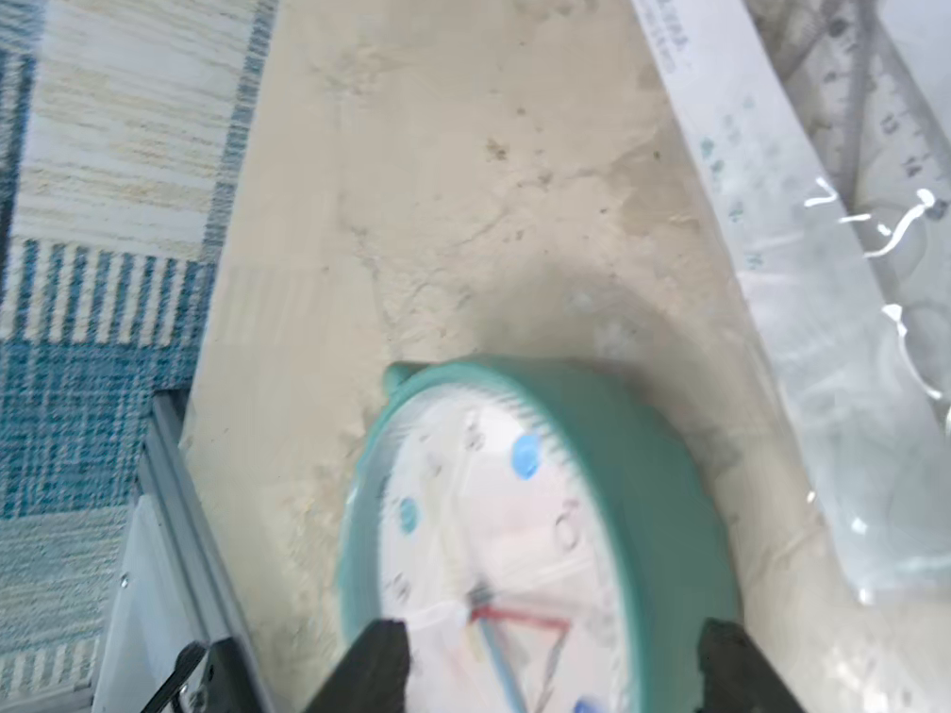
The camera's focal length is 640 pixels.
Is the separation between the green alarm clock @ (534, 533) and the tool tip below 100 mm? Yes.
